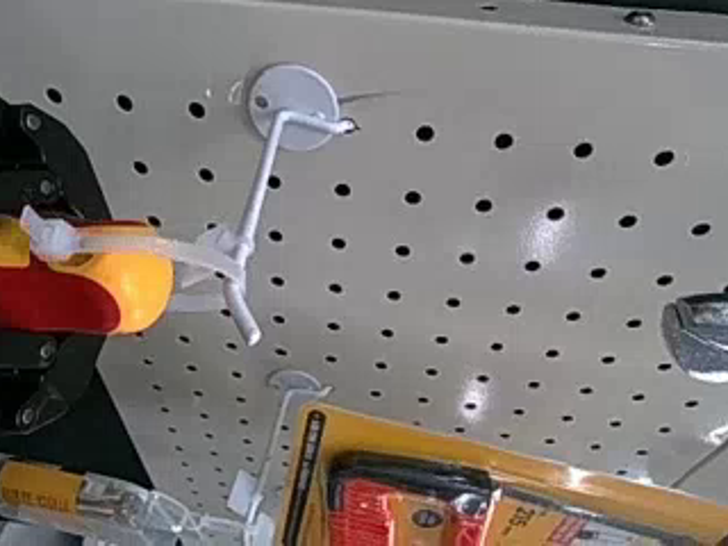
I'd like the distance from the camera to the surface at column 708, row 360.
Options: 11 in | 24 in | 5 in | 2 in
5 in
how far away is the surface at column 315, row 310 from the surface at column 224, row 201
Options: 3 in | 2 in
3 in
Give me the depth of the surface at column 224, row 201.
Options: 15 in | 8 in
8 in
